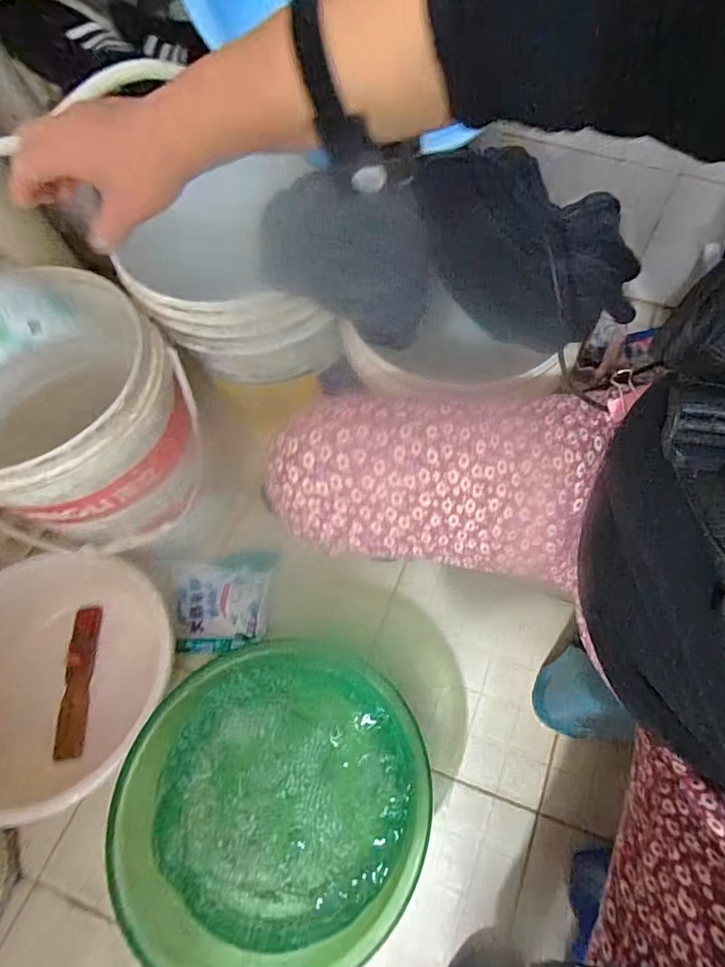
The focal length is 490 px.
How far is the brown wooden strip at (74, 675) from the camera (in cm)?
75.2
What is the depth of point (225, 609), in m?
0.782
